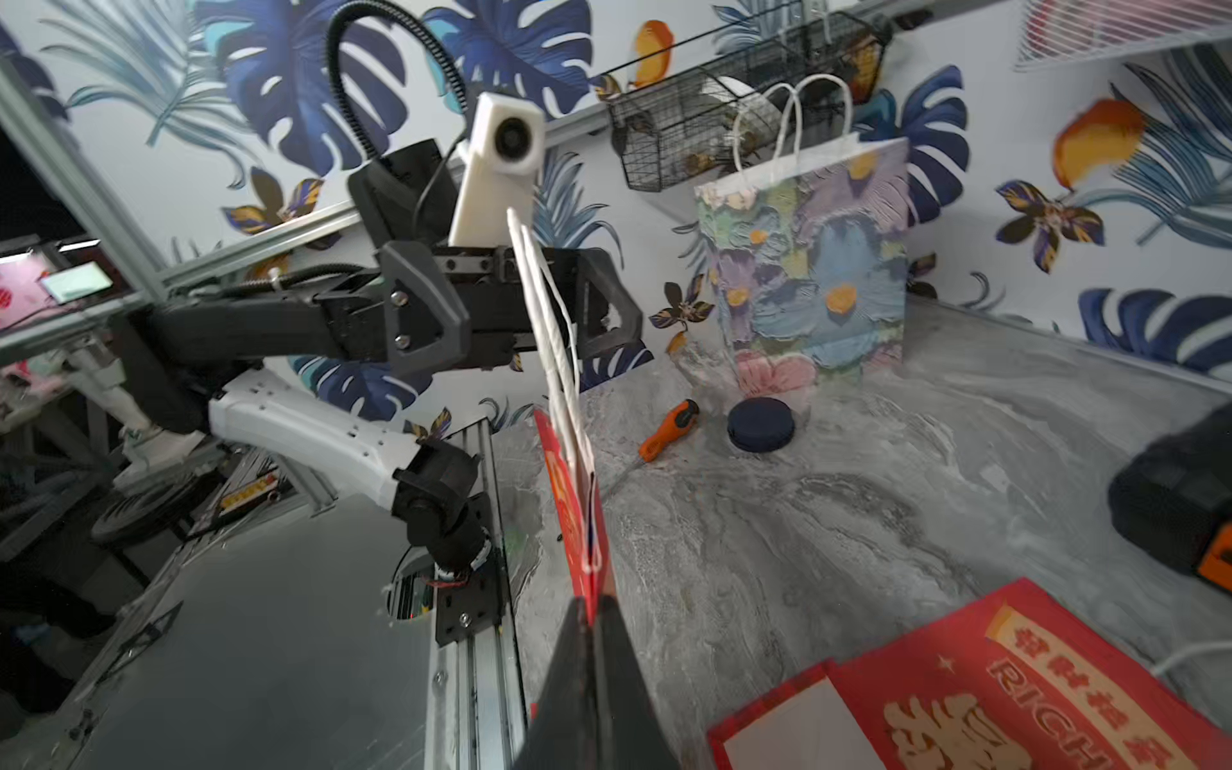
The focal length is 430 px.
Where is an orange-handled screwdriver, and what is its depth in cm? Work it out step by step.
Location: (682, 418)
Edge pixels: (642, 459), (697, 404)
Size in pixels = sqrt((697 - 642)^2 + (459 - 404)^2) = 78 px
Real size ≈ 10.8 cm
Depth = focal length * real size / size in pixels = 430 * 10.8 / 78 = 59.5 cm
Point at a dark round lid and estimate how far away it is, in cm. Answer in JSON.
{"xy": [759, 421], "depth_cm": 55.3}
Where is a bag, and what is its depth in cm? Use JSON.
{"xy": [802, 220], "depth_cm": 50.8}
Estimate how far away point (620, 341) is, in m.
0.277
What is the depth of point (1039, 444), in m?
0.432
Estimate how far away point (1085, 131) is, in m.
0.472
